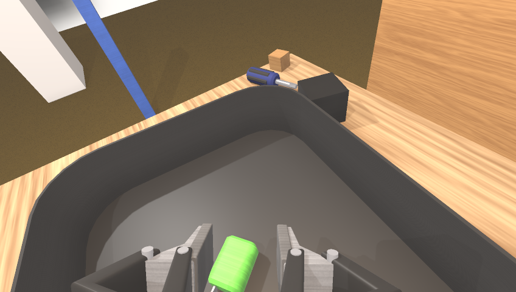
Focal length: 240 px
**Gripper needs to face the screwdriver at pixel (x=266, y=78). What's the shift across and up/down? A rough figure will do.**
Right by 1 in; up by 5 in

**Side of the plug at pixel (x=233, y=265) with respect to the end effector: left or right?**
Left

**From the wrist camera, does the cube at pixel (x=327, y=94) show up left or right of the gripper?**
Right

